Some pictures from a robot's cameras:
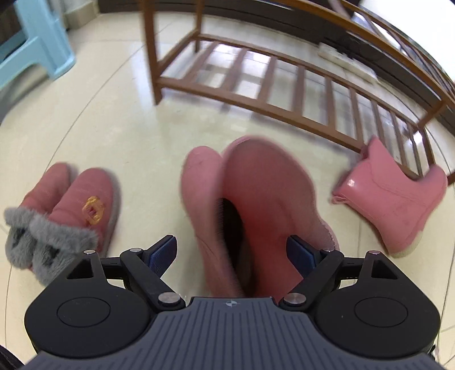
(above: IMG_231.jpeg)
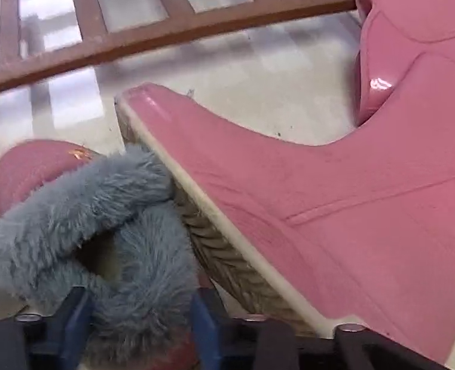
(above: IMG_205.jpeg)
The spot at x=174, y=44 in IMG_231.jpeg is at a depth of 48.4 centimetres.
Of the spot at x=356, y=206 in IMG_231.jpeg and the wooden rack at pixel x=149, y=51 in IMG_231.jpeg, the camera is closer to the wooden rack at pixel x=149, y=51 in IMG_231.jpeg.
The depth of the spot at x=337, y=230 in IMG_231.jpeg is 33.4 centimetres.
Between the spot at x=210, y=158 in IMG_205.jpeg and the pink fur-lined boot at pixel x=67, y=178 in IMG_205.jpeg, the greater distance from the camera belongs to the spot at x=210, y=158 in IMG_205.jpeg.
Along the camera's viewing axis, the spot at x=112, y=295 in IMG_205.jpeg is 16.3 centimetres out.
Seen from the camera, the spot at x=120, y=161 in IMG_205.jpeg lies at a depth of 18.4 centimetres.
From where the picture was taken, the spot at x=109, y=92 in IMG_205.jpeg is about 35.0 centimetres away.
